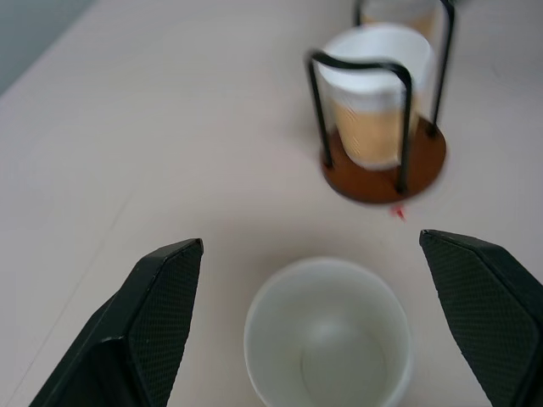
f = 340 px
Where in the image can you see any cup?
(326,335)
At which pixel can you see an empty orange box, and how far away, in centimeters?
Not in this picture.
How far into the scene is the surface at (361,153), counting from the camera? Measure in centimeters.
26.3 cm.
